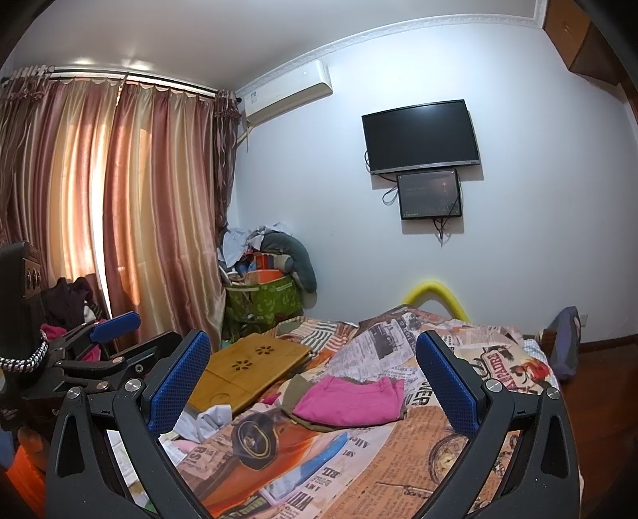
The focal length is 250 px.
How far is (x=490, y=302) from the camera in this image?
1293 millimetres

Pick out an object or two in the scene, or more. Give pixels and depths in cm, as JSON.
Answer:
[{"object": "pink pants", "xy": [349, 401], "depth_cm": 53.4}, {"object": "green bag", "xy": [263, 300], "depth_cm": 168.8}, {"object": "bed", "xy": [418, 459], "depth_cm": 29.8}, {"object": "lap tray", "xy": [251, 367], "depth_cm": 84.4}]

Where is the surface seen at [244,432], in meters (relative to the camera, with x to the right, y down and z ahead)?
(-0.155, 0.379, 0.450)

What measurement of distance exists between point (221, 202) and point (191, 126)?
0.78 meters

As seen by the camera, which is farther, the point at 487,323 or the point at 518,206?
the point at 487,323

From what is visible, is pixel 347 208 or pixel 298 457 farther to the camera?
pixel 347 208

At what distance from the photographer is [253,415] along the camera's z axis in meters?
0.50

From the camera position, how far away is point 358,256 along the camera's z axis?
176.3cm

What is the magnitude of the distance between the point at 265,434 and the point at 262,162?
2127mm

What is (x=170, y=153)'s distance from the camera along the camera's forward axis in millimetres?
1597

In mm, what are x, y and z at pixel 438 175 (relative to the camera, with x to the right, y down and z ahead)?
(761, -543, 1287)

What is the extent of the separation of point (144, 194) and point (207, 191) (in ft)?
1.98

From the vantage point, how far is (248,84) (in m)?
1.92

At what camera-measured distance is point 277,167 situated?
2.02 metres

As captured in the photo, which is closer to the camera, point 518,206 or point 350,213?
point 518,206

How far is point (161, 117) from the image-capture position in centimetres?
150.2

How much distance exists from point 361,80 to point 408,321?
1.71 metres

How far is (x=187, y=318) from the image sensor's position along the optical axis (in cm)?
162.7
